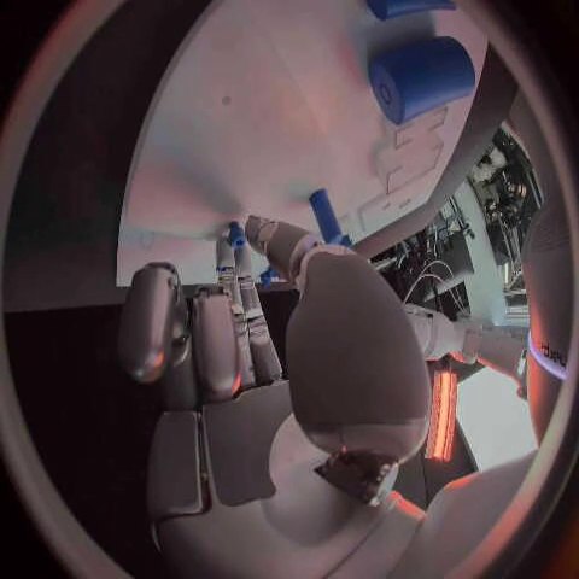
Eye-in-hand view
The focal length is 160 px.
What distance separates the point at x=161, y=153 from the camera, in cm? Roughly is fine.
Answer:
It's about 6 cm away.
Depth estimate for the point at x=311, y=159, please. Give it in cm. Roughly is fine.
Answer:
Close to 10 cm.
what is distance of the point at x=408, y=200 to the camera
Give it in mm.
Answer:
Its depth is about 206 mm.
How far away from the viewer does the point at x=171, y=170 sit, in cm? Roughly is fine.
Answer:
About 7 cm.
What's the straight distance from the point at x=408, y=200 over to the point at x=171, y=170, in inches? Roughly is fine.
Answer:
It comes to 12 in.
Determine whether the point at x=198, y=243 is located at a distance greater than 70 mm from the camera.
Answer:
yes
